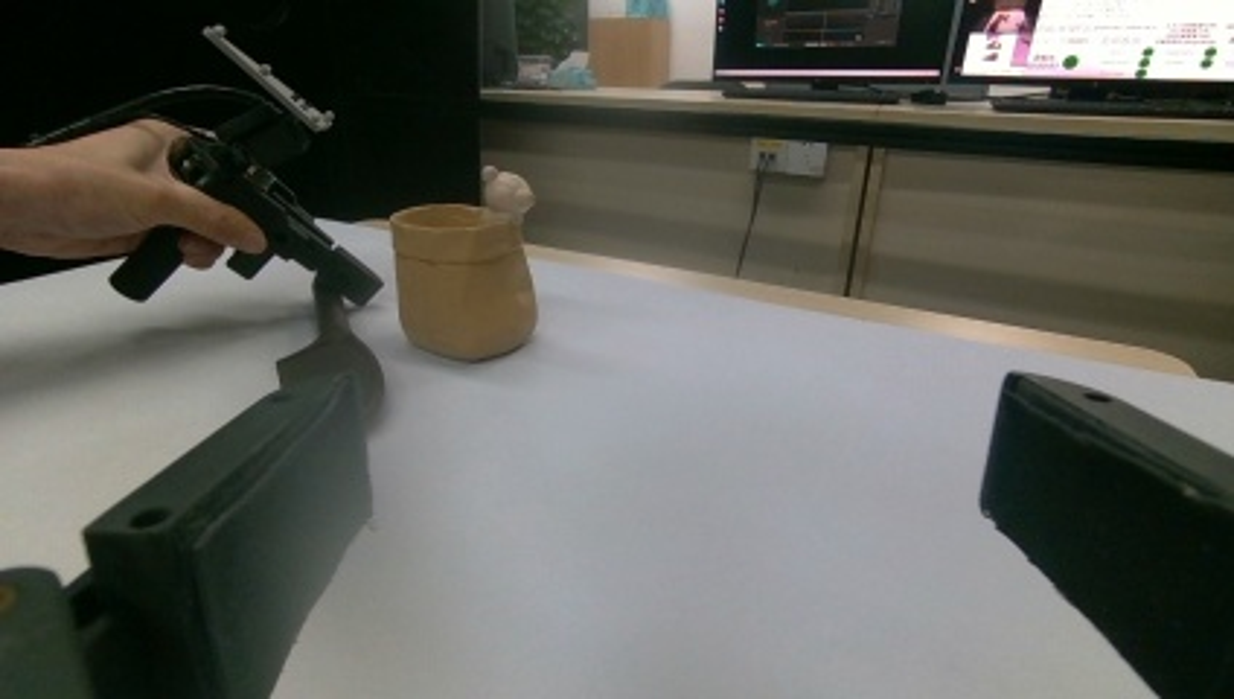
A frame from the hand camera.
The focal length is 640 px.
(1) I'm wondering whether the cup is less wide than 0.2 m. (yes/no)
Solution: Yes.
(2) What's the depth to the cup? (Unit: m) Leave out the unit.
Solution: 0.348
